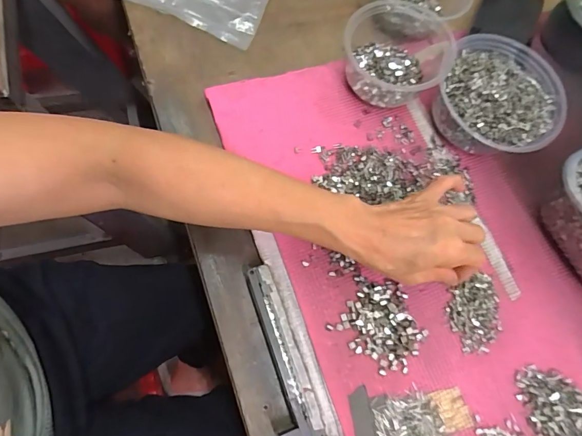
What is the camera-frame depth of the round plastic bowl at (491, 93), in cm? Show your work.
Edges: (431, 104), (567, 104)
Actual size across the view ~ 14.9 cm
Apparent size = 567 - 431 = 136 px
Focal length ~ 390 px
Distance from the camera = focal length * actual size / apparent size = 390 * 14.9 / 136 = 42.7 cm
